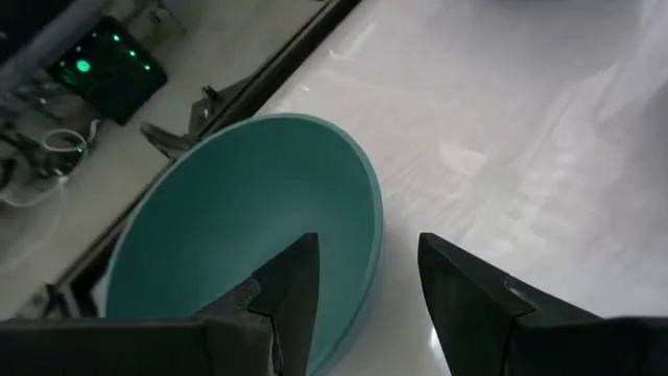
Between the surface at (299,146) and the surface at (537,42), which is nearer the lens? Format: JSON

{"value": "surface at (299,146)"}

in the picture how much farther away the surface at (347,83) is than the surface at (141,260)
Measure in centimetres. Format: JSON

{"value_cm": 10.6}

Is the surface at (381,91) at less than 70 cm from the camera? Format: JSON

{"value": true}

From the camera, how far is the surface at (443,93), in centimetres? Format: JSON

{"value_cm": 25.9}

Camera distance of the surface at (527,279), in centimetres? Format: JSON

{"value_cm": 17.2}

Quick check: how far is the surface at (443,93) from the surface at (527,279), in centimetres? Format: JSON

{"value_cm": 14.9}

